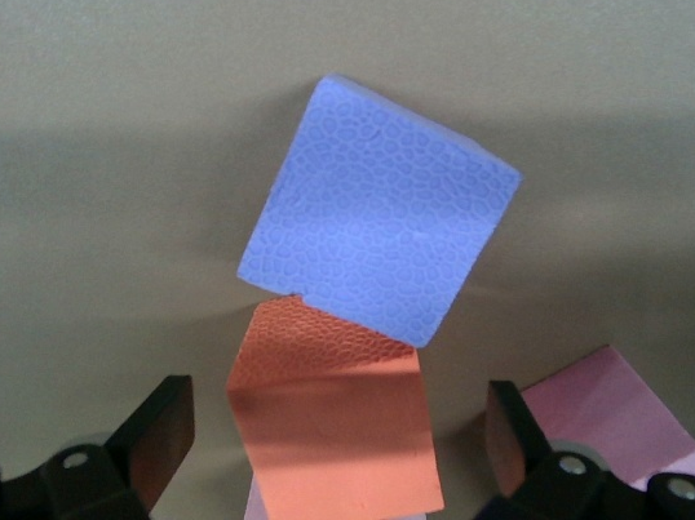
Input: Should the TCP slide left or right to align with the blue block at [386, 204]? Format: JSON
Output: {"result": "right"}
Input: Give me the in-plane correction for aiming the gripper at the orange block at [326, 394]. Measure in metres. Format: JSON Count left and down as positive.
Output: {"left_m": 0.004, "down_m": -0.009}
Input: What's the lateral misalignment of the pink block at [596, 404] relative to the jaws, in metres? Format: JSON Use signs: + is left.
Output: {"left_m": -0.099}
Input: After going 0.07 meters forward, am I still short of the pink block at [596, 404]? Format: JSON
Output: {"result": false}
